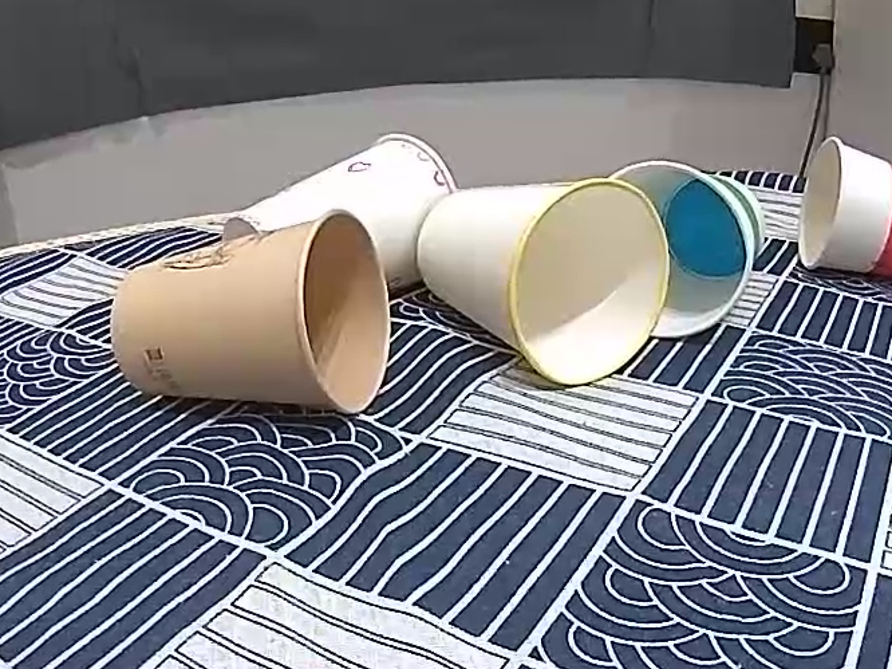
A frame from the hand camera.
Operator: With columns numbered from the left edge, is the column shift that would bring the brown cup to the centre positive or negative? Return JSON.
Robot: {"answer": "positive"}
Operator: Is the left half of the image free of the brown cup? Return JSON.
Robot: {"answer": "no"}
